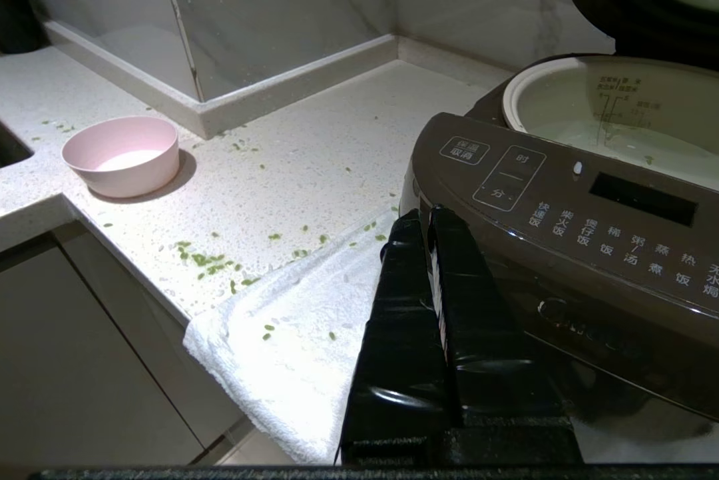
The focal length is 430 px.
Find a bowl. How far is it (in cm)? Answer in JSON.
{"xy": [122, 154], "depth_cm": 54.3}
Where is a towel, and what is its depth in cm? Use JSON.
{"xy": [281, 374], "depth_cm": 33.1}
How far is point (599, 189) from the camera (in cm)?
19.4
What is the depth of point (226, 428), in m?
1.029
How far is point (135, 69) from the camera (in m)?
0.632
